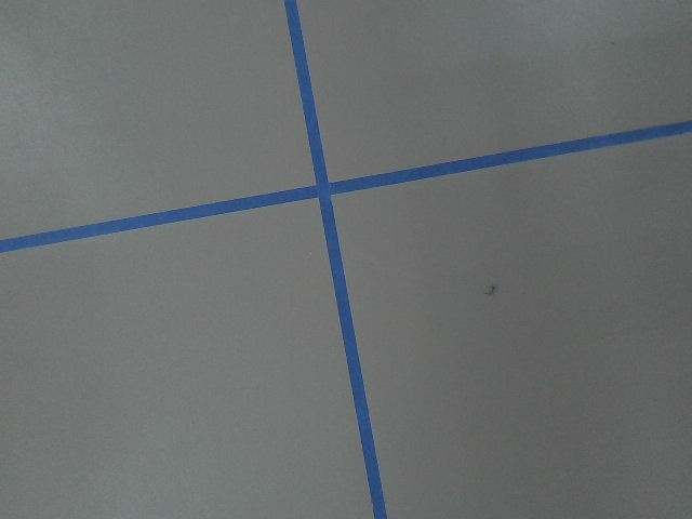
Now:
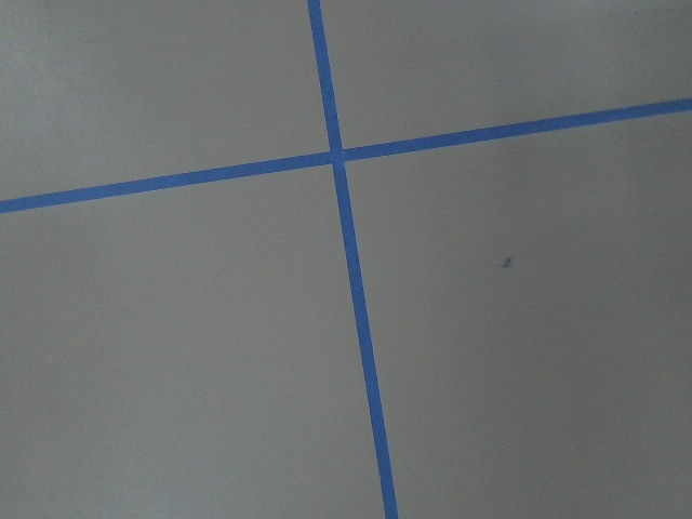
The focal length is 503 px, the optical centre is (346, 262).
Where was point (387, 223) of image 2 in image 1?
[374, 254]
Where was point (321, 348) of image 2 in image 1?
[312, 379]
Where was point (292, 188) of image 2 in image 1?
[280, 222]
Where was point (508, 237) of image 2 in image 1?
[494, 265]
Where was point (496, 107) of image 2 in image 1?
[479, 138]
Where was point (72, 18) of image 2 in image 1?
[61, 61]
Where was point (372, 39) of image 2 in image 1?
[355, 74]
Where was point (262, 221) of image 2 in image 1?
[251, 255]
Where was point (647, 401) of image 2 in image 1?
[634, 423]
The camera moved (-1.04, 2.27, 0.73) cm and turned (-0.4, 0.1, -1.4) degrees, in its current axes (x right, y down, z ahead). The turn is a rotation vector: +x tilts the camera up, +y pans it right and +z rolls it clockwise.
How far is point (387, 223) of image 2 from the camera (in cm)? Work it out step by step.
Match in image 1: (374, 254)
Lens distortion: small
Corrected for the turn = (374, 254) rotated by (0.4, -0.1, 1.4) degrees = (373, 251)
Parallax in y = 251 - 223 = 28 px
Pixels from centre = 251 - 262 = -11 px
Depth = (focal length * move down - pixels from centre * move ahead) / parallax = (503 * 2.27 - (-11) * 0.73) / 28 = (1141.81 - (-8.03)) / 28 = 1149.84 / 28 = 41.1 cm
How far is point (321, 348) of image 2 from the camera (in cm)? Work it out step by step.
Match in image 1: (312, 379)
Lens distortion: small
Corrected for the turn = (312, 379) rotated by (0.4, -0.1, 1.4) degrees = (308, 374)
Parallax in y = 374 - 348 = 26 px
Pixels from centre = 374 - 262 = 112 px
Depth = (focal length * move down - pixels from centre * move ahead) / parallax = (503 * 2.27 - 112 * 0.73) / 26 = (1141.81 - 81.76) / 26 = 1060.05 / 26 = 40.8 cm
